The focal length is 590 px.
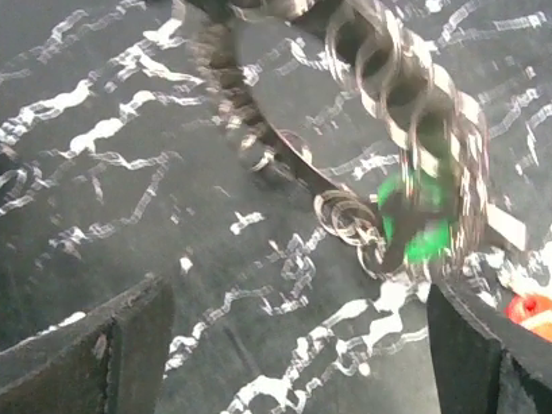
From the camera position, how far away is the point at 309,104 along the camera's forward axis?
31.0 centimetres

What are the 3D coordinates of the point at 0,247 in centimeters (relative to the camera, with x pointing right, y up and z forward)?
(-13.8, -2.1, 30.8)

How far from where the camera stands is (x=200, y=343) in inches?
10.40

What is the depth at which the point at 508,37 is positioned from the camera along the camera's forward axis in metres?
0.31

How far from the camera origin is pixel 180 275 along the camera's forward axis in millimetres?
281

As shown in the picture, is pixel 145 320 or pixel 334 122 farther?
pixel 334 122

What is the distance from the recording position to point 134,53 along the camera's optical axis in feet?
1.15

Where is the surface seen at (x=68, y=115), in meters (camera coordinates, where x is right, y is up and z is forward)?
(-0.115, 0.051, 0.339)

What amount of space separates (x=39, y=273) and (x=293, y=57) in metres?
0.17

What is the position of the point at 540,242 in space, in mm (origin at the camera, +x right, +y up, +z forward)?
(119, -16, 253)

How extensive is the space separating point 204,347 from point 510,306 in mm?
134

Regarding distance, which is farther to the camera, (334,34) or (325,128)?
(325,128)

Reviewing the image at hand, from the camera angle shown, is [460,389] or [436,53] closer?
[460,389]

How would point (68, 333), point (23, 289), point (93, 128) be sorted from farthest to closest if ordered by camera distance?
point (93, 128) > point (23, 289) > point (68, 333)

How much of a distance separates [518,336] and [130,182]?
246 millimetres

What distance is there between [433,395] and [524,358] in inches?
6.31

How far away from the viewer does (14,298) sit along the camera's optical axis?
0.963 ft

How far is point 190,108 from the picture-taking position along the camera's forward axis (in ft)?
1.06

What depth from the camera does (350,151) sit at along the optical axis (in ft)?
0.96

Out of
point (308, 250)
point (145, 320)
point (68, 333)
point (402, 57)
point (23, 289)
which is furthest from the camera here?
point (23, 289)

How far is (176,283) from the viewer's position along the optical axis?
0.28 metres

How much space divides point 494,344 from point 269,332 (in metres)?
0.17

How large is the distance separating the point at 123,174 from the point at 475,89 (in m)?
0.19
